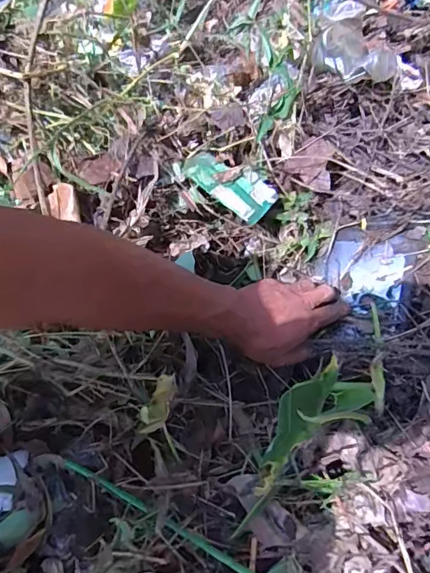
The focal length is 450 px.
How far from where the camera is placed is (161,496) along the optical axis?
1.564ft

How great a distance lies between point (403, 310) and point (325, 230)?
0.147 m

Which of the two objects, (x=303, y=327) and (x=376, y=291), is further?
(x=376, y=291)

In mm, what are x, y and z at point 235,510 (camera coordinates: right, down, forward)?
(21, 226, 466)

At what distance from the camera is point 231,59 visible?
864 mm

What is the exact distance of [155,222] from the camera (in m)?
0.600

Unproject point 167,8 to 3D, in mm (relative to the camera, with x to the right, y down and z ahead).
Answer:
(-104, -607, 950)

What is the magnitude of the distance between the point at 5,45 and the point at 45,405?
18.56 inches

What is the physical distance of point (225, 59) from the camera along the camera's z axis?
2.847 feet

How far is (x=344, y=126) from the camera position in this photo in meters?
0.641

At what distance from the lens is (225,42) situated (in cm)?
88.1

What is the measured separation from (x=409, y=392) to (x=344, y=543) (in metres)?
0.178

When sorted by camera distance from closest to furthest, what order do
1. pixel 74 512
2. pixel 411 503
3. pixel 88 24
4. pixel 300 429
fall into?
pixel 300 429
pixel 411 503
pixel 74 512
pixel 88 24

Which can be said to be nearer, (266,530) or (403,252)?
(266,530)

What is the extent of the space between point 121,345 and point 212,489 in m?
0.185

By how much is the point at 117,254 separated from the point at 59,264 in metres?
0.048

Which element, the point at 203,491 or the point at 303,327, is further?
the point at 303,327

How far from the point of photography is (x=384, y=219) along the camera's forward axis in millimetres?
584

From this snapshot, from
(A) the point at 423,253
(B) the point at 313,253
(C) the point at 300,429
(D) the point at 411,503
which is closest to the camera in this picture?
(C) the point at 300,429

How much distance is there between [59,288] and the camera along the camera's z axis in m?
0.279

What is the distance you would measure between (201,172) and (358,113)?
0.831 ft

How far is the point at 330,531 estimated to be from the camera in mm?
471

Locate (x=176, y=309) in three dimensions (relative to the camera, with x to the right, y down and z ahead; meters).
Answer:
(-0.033, 0.019, 0.381)
